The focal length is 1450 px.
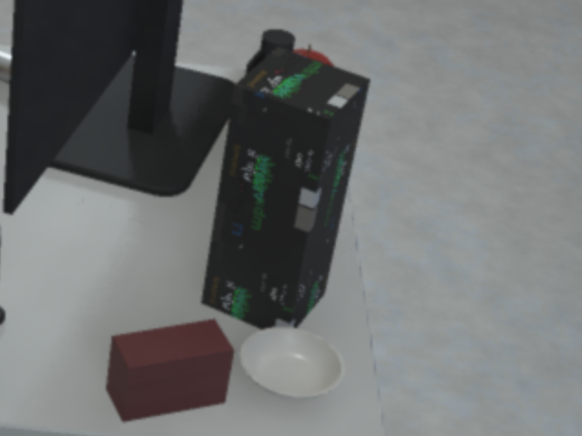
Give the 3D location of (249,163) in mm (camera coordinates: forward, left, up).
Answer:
(1070, 31, 40)

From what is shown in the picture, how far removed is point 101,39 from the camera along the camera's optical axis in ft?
3.858

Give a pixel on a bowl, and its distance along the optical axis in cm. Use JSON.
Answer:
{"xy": [292, 363], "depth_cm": 110.8}

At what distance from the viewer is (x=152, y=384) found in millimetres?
1020

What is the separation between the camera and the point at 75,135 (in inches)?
51.66

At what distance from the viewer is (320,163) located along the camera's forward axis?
1.043 meters

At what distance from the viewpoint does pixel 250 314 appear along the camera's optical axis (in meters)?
1.138

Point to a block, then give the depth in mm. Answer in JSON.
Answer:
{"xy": [168, 369], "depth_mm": 1019}

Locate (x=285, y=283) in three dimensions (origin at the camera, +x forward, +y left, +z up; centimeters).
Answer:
(110.9, 0.4, -5.0)

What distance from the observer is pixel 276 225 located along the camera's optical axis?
108.6 cm

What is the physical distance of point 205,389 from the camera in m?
1.047

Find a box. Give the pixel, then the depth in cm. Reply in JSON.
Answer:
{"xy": [281, 188], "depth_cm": 106.8}

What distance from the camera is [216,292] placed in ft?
3.750
